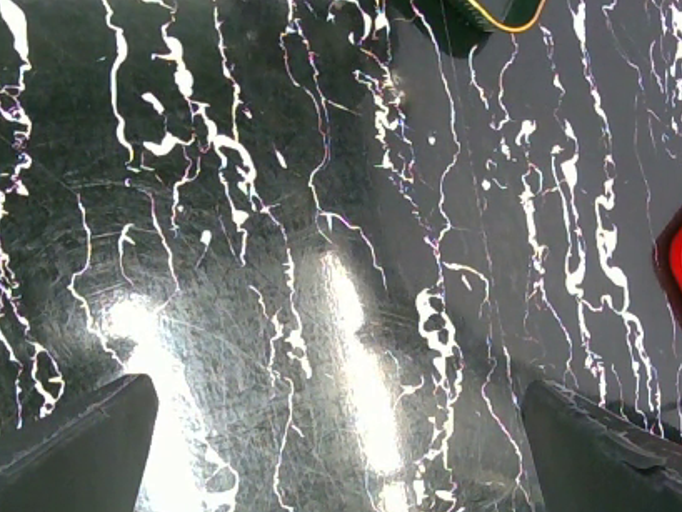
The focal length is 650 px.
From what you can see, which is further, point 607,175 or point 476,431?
point 607,175

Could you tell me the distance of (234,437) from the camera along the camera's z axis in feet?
1.055

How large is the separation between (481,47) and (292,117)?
149 mm

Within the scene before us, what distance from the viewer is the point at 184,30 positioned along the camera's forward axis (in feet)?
1.073

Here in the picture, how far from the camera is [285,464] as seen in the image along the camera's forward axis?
1.097 ft

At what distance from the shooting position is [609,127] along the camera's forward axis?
48.5cm

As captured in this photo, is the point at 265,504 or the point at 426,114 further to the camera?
the point at 426,114

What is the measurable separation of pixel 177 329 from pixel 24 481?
0.747 feet

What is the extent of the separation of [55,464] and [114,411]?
0.025 m

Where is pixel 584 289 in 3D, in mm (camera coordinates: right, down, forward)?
(173, 24, 459)

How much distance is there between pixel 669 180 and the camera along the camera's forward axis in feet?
1.700

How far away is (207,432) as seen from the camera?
1.033ft

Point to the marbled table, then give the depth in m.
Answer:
(230,235), 0.330 m

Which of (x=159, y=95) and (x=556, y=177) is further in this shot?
(x=556, y=177)

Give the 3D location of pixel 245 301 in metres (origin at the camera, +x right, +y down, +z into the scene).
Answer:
(-0.048, 0.023, 0.331)

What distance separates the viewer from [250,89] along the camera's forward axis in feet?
1.122

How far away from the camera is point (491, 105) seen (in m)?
0.426

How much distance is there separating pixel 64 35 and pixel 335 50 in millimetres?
141
